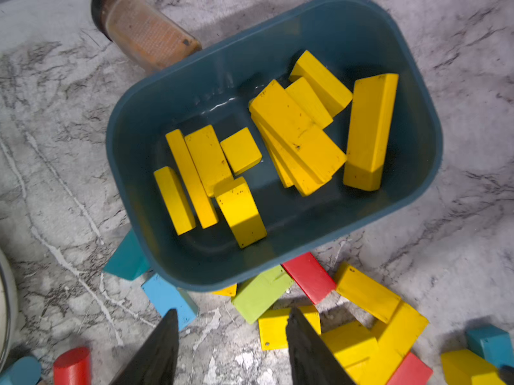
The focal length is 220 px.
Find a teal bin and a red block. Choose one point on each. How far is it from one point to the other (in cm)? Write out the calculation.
Teal bin: pixel (197, 94), depth ≈ 20.2 cm
Red block: pixel (304, 269), depth ≈ 20.6 cm
Offset in the image plane ≈ 18.6 cm
Depth offset = 20.6 - 20.2 = 0.4 cm
Straight-line distance = sqrt(offset in the image plane^2 + depth offset^2) = sqrt(18.6^2 + 0.4^2) = 18.6 cm
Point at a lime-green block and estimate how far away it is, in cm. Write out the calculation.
Position in the image: (259, 292)
Opposite edges: (239, 312), (283, 269)
Apparent span = sqrt((283 - 239)^2 + (312 - 269)^2) = 62 px
Real span ≈ 5.8 cm
Depth = focal length * real span / apparent span = 220 * 5.8 / 62 = 20.6 cm
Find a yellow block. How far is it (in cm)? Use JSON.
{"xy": [375, 90], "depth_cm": 17.1}
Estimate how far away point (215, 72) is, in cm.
18.6
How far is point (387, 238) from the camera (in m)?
0.219
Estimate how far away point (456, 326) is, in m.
0.216
